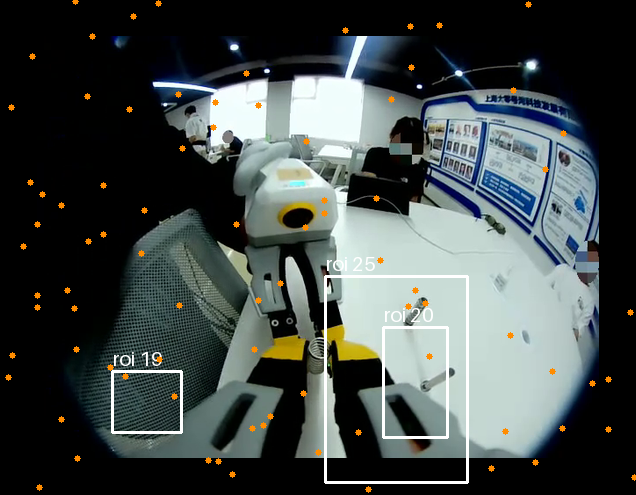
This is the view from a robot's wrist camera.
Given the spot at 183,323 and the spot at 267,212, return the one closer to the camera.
The spot at 267,212
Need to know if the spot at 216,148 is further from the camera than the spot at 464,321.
Yep
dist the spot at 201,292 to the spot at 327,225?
201 mm
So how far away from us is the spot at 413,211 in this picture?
642 mm
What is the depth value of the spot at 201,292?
217 mm
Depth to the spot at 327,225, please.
150 mm
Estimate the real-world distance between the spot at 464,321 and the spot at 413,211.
497 mm
